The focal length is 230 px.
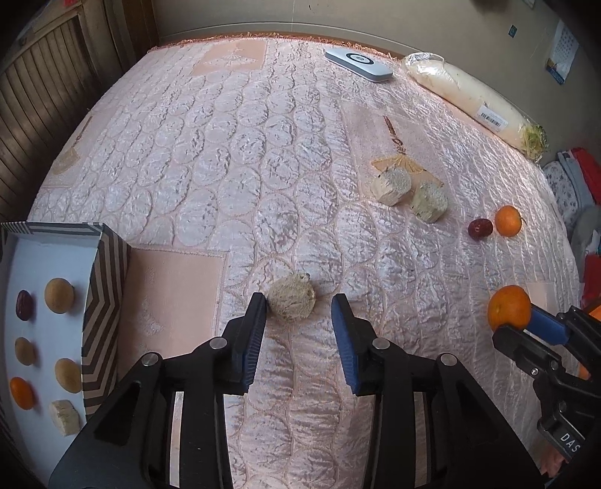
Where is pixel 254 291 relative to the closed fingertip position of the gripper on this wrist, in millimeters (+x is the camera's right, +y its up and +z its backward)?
(-25, 8, -3)

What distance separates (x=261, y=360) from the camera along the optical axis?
0.118m

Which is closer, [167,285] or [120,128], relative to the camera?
[167,285]

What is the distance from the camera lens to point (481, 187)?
197 mm

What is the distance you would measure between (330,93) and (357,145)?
8.8 cm

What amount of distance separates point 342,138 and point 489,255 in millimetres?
179

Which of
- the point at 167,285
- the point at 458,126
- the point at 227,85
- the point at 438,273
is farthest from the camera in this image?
the point at 458,126

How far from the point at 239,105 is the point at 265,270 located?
0.565 ft

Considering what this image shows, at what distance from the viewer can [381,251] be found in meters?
0.153

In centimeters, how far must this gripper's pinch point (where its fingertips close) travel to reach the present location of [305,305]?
1.0

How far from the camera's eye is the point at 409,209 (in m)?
0.171

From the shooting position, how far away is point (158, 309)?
12.1 cm

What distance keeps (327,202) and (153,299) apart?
0.443ft

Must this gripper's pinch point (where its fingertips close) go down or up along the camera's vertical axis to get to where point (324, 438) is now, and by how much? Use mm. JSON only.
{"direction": "down", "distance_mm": 80}

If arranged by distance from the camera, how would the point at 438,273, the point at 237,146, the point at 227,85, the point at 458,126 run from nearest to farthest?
1. the point at 438,273
2. the point at 237,146
3. the point at 227,85
4. the point at 458,126

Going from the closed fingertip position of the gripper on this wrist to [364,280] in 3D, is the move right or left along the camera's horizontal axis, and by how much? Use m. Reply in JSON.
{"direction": "right", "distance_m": 0.043}

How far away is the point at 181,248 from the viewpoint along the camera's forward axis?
13.8 centimetres

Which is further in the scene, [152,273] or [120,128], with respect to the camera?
[120,128]

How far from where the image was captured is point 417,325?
5.28 inches

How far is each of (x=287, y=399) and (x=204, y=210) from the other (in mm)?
131

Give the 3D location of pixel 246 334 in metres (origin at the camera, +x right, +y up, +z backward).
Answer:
(-0.020, -0.035, -0.087)

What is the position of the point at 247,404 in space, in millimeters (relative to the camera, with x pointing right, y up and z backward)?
(-28, -90, -107)

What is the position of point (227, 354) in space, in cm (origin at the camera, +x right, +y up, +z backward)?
(-2.6, -4.0, -7.7)

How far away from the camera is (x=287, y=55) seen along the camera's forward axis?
0.261 metres

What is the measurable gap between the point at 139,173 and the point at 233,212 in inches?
3.99

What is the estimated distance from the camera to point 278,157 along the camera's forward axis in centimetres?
17.4

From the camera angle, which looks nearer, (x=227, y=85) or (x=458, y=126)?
(x=227, y=85)
